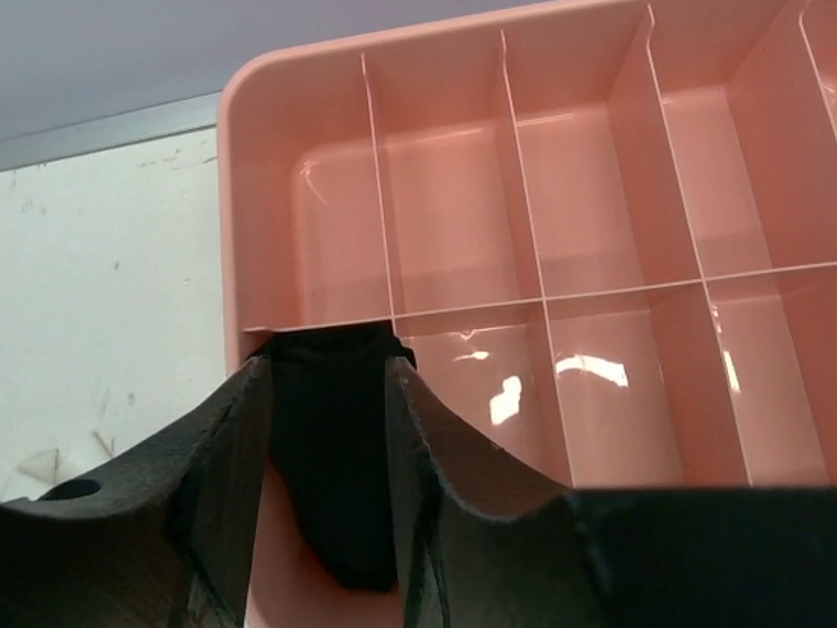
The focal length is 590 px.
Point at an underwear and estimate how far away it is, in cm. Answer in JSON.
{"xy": [331, 461], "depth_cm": 23.8}
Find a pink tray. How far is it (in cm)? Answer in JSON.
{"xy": [234, 205], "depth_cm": 24.3}
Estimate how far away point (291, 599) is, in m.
0.228
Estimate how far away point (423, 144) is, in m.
0.320
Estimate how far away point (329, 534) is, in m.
0.236
